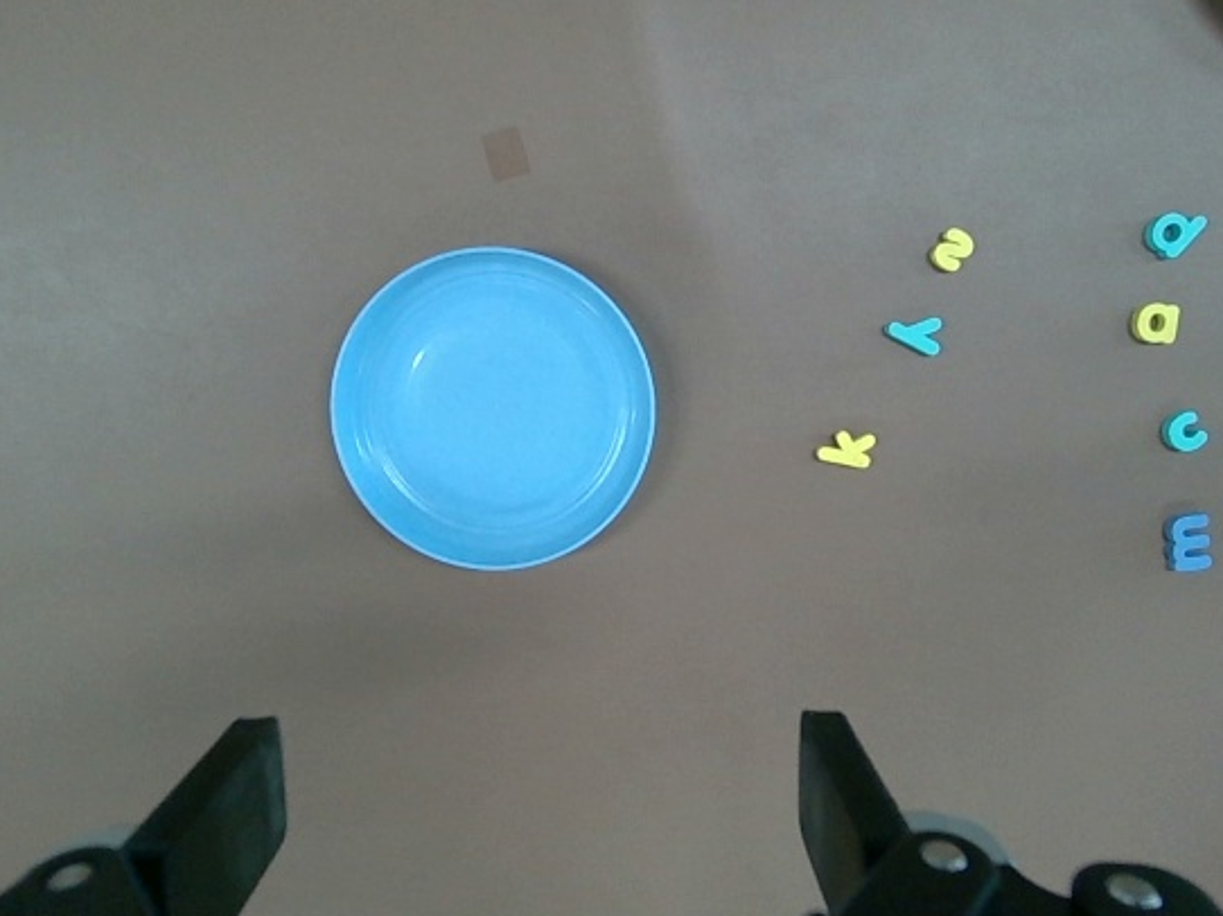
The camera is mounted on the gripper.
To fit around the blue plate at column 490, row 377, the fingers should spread 8 inches.
